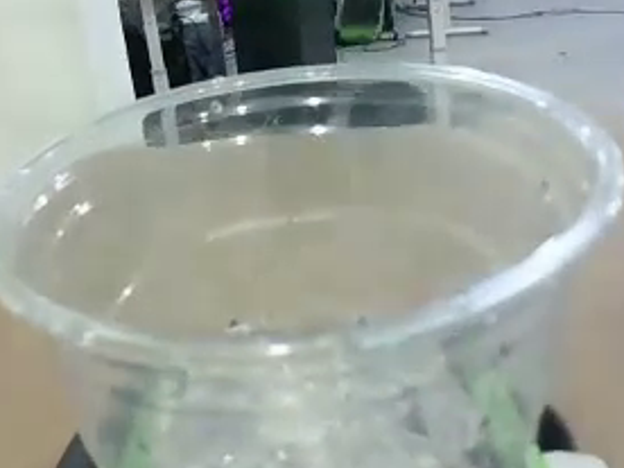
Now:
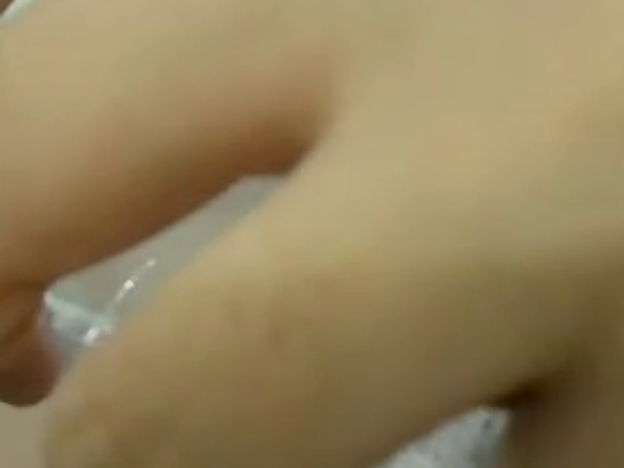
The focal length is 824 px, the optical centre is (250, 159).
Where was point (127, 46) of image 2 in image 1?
out of view
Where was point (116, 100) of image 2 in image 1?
out of view
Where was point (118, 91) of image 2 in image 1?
out of view
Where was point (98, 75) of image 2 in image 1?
out of view
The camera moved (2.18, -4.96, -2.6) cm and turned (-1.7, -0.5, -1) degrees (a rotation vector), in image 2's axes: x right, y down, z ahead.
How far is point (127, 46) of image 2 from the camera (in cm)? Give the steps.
In image 1: out of view, so can't triangulate
Estimated depth ≈ 6.3 cm
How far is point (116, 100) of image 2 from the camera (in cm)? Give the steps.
In image 1: out of view, so can't triangulate
Estimated depth ≈ 6.3 cm
